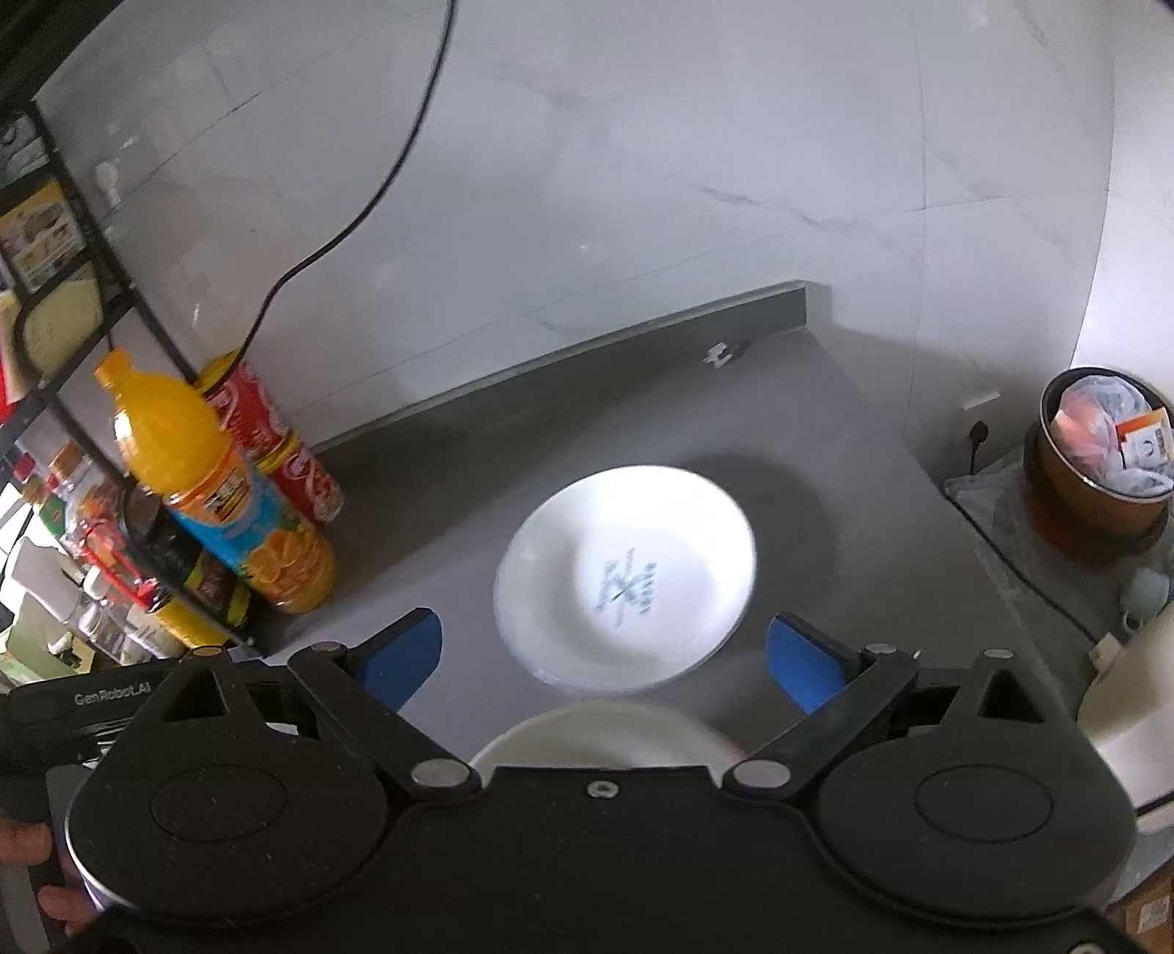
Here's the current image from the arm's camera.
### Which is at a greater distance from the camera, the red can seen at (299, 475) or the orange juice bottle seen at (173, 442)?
the red can

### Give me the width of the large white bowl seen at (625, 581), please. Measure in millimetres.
180mm

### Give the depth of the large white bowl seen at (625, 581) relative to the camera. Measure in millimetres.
386mm

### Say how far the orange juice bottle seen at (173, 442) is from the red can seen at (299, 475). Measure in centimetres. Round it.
18cm

